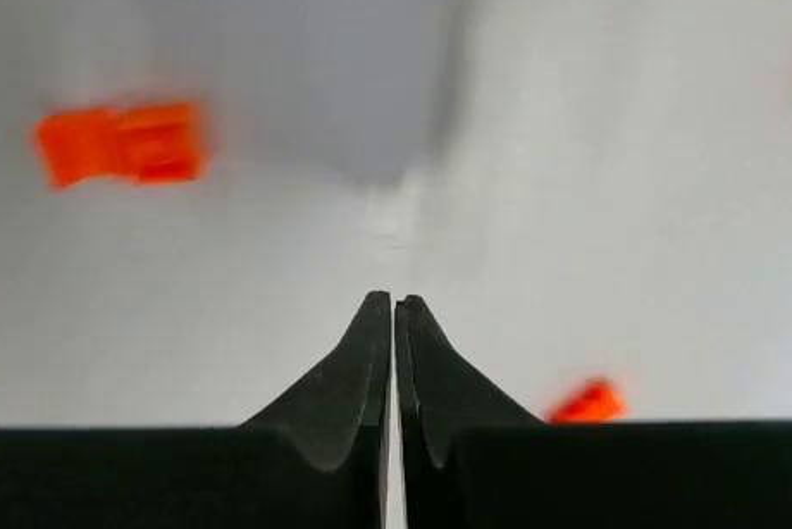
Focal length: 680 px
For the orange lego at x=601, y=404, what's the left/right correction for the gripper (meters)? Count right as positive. 0.063
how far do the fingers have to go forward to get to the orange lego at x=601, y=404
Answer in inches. 0.3
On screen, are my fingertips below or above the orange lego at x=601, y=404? above
